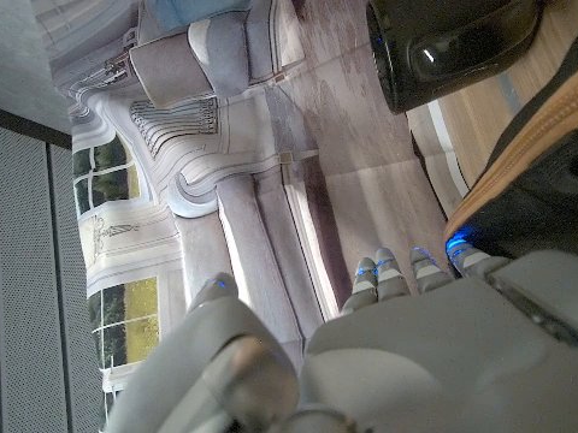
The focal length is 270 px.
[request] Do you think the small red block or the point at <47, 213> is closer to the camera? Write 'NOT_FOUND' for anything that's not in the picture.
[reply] NOT_FOUND
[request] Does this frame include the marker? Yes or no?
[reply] no
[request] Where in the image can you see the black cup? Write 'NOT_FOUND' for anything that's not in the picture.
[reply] <447, 48>
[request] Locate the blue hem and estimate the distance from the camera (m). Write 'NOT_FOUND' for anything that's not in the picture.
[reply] NOT_FOUND
